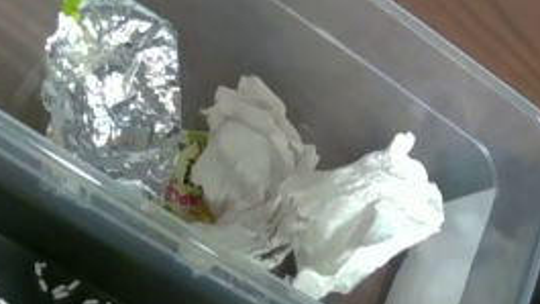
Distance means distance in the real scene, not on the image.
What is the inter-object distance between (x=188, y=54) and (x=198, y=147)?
0.048 meters

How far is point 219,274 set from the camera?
0.225 m

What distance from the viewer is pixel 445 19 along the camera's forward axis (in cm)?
43.5

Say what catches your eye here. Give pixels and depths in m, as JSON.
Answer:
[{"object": "crumpled silver foil wrapper", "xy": [111, 82], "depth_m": 0.288}, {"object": "crumpled white tissue wads", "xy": [325, 192], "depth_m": 0.287}]

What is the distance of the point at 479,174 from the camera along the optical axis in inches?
12.65

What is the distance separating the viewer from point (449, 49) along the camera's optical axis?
0.942ft

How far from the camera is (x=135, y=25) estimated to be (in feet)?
0.946

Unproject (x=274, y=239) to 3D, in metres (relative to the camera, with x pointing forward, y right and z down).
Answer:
(0.283, 0.001, 0.038)

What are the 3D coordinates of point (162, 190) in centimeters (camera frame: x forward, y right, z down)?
(29.6, -4.9, 1.8)

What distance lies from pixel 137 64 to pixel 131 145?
35 mm

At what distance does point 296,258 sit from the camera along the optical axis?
0.306 meters

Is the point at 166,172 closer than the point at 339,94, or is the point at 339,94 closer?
the point at 166,172

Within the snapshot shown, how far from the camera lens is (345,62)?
30.9 centimetres

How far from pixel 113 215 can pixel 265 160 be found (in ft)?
0.343

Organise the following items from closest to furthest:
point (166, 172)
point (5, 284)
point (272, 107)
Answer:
point (5, 284)
point (166, 172)
point (272, 107)

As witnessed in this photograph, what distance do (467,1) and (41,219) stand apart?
0.307 metres

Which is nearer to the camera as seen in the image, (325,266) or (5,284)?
(5,284)

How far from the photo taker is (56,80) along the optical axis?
28.6 cm
